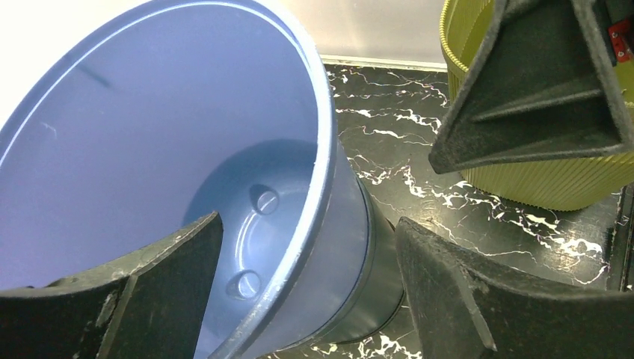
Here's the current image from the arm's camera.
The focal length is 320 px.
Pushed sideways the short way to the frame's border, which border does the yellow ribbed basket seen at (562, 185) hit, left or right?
right
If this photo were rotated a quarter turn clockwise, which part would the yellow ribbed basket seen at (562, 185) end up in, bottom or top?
bottom
